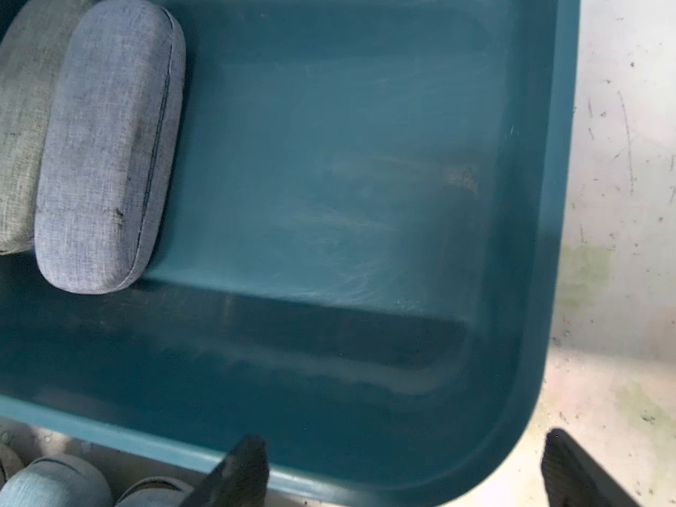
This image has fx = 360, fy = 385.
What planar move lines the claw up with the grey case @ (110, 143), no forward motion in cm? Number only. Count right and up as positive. (-15.0, 4.4)
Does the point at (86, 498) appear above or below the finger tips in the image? below
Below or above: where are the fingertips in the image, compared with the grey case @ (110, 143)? below
